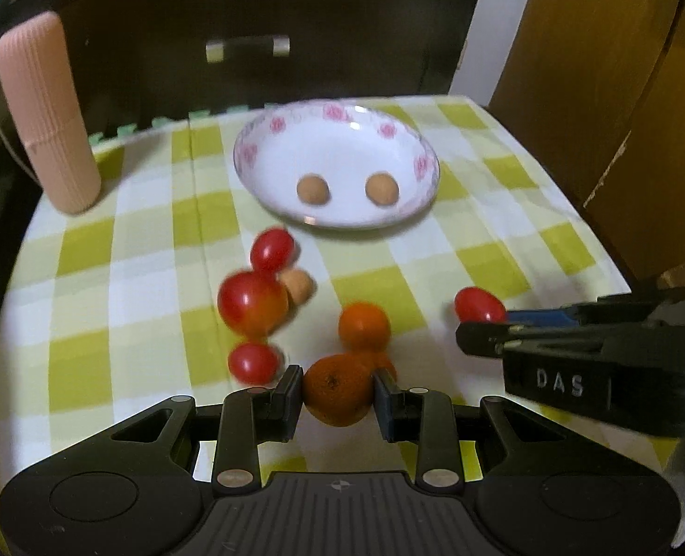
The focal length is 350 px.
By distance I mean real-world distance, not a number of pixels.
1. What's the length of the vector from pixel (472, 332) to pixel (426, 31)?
~376 mm.
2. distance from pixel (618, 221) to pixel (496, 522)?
~806 mm.
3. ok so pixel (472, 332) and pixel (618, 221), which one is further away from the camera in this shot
Pixel (618, 221).
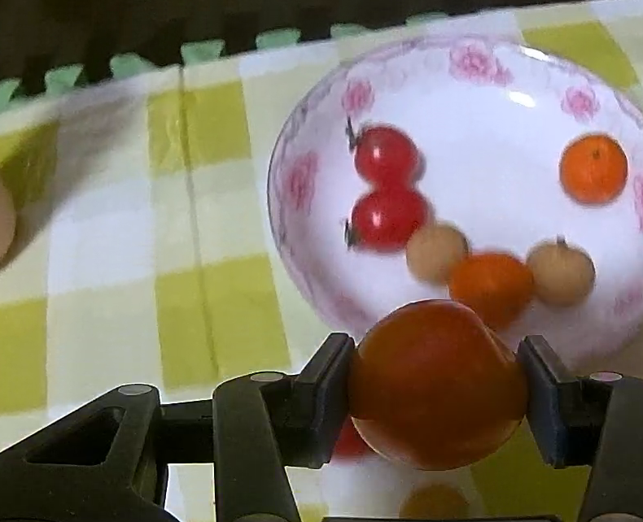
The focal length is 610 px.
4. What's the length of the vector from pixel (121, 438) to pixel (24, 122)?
~304 mm.
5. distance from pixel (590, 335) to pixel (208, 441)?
~169 mm.
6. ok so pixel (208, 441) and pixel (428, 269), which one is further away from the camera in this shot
Pixel (428, 269).
